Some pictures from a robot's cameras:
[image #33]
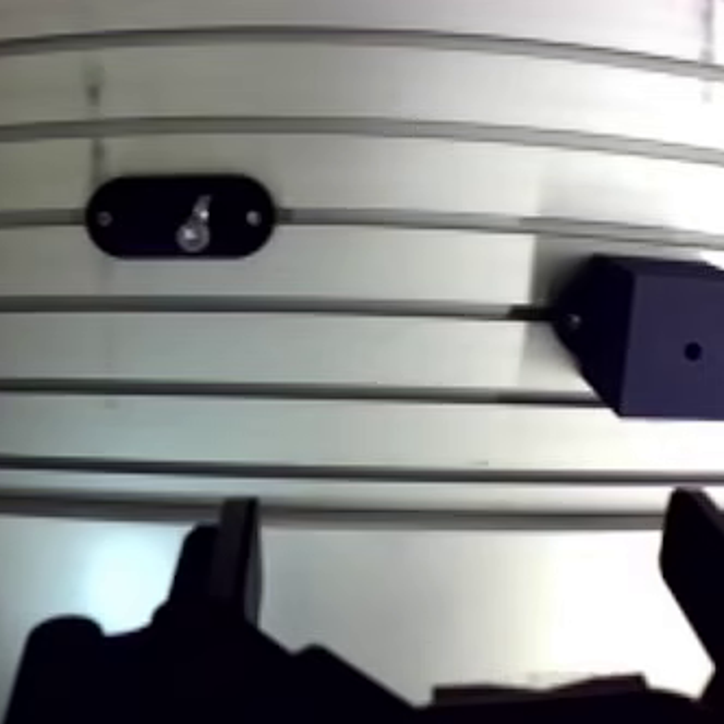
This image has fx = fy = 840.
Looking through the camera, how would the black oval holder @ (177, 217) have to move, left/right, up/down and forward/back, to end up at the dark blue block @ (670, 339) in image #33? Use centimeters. Right: 25.3 cm; down: 6.8 cm; back: 4.0 cm
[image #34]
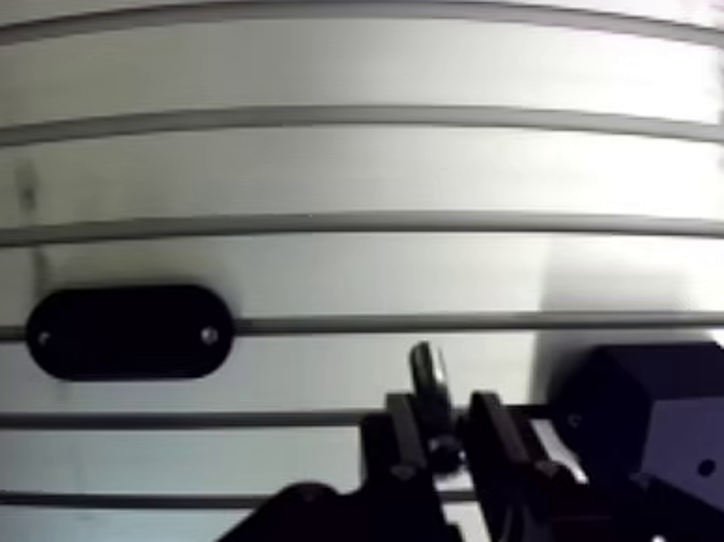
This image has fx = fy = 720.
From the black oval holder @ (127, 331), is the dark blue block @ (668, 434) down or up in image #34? Down
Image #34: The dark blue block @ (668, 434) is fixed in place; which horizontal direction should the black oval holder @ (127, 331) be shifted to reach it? Right
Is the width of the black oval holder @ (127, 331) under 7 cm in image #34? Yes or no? Yes
